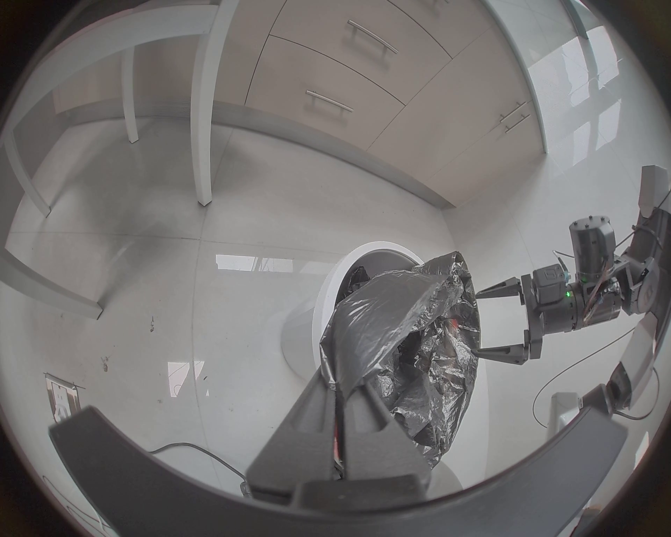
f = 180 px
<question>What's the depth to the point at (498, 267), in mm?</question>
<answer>775 mm</answer>
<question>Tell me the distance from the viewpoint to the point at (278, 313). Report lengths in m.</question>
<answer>0.36 m</answer>
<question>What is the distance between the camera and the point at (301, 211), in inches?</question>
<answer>19 in</answer>
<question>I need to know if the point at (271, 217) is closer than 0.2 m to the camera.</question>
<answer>No</answer>
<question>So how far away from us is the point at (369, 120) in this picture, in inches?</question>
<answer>19 in</answer>
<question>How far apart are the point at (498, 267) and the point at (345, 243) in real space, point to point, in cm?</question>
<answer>90 cm</answer>
